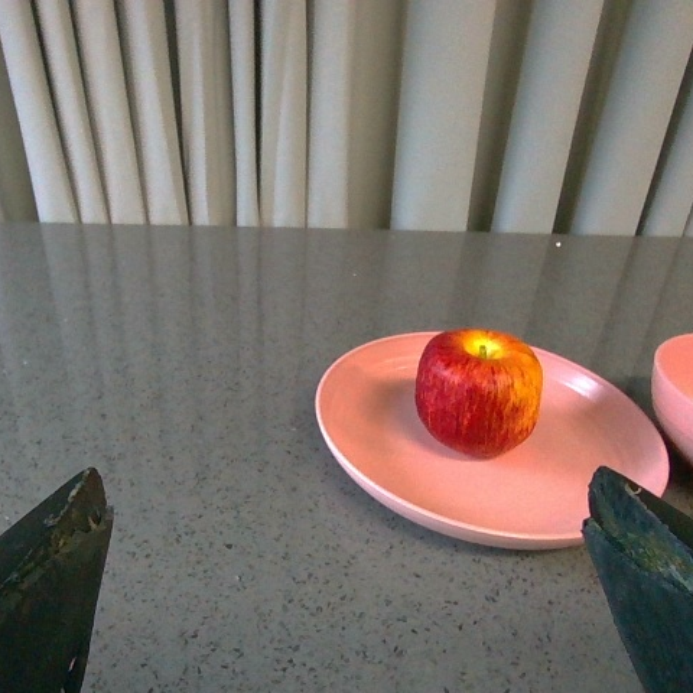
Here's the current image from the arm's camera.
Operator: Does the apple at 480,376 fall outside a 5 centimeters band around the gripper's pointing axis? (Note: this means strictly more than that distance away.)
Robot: yep
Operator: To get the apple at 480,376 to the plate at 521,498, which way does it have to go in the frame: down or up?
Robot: down
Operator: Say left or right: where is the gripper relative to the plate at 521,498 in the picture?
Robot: left
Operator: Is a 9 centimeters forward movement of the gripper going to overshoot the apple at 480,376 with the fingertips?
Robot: nope
